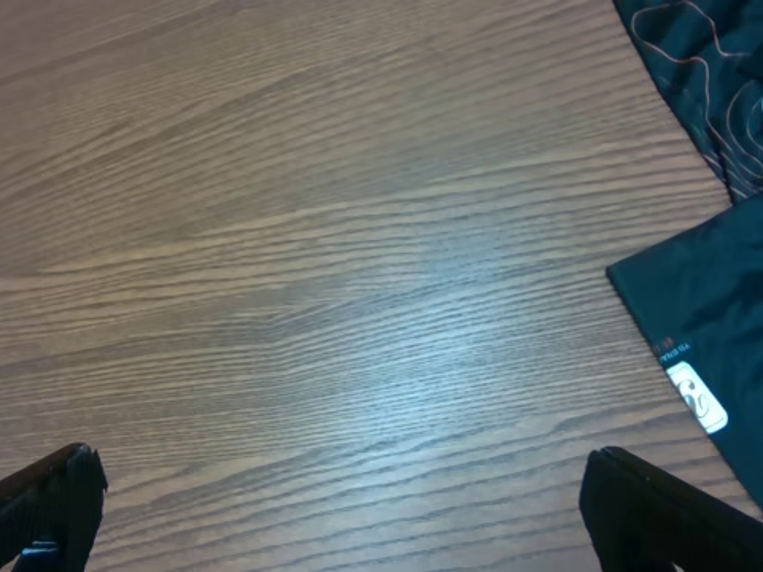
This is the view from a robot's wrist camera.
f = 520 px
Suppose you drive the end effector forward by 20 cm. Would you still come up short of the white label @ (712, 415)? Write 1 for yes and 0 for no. 0
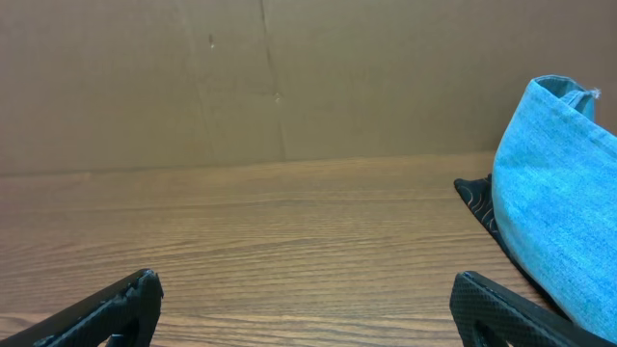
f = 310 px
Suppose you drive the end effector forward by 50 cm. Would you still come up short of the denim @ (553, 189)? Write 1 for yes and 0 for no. 0
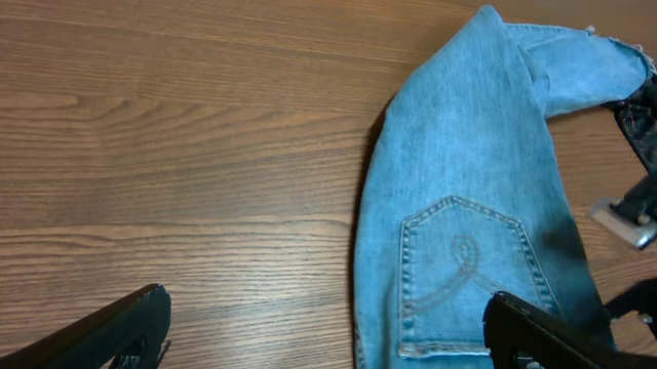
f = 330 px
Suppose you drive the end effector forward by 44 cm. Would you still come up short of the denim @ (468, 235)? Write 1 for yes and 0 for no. 0
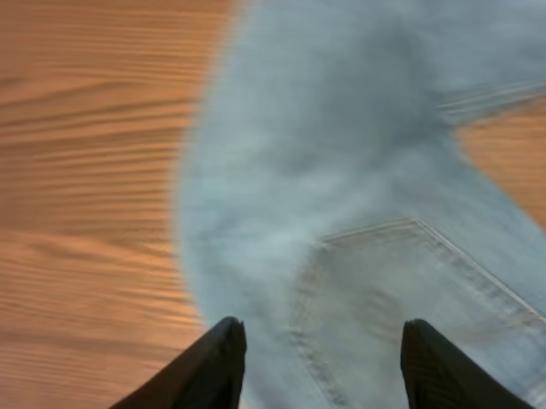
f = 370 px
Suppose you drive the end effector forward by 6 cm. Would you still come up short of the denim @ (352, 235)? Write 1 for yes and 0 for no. 1
